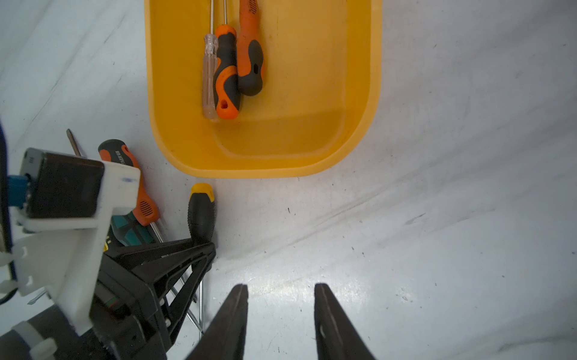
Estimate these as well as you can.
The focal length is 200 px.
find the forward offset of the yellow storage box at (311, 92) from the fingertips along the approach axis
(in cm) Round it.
13
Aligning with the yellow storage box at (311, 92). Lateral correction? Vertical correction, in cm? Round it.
3 right, 7 up
